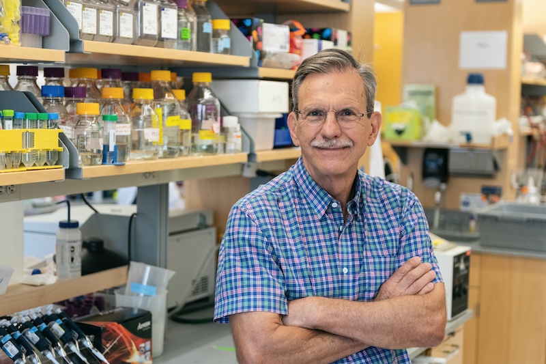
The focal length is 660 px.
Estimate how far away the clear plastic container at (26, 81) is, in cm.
185.3
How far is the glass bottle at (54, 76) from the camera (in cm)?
192.3
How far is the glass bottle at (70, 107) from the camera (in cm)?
184.0
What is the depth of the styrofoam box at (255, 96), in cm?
250.2
